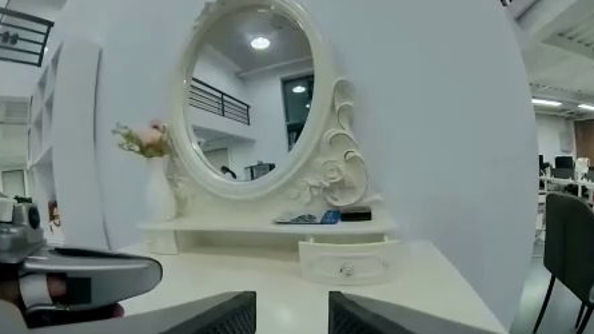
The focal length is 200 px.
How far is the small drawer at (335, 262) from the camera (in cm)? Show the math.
True span ≈ 17.5 cm
Edges: (299, 263), (401, 262)
Apparent span = √((401 − 299)² + (263 − 262)²) = 102 px
Distance from the camera = focal length × true span / apparent span = 200 × 17.5 / 102 = 34.3 cm
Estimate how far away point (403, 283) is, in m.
0.298
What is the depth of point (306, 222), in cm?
42.0
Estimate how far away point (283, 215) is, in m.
0.483
